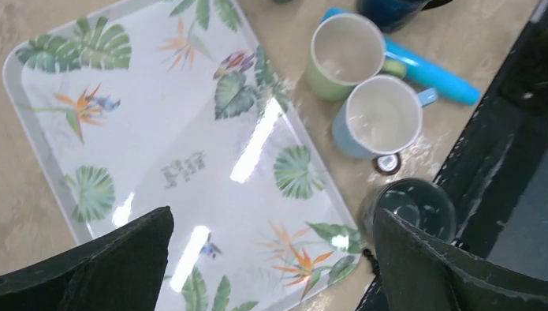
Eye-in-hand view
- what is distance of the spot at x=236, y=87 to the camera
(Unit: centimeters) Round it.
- I'd estimate 45 cm.
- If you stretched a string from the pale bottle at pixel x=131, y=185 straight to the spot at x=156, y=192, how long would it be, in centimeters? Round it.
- This image doesn't seem to have a pale bottle in it.
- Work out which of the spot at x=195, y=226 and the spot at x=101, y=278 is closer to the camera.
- The spot at x=101, y=278 is closer to the camera.
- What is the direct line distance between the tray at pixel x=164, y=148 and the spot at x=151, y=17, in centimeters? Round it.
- I'd say 18 cm.
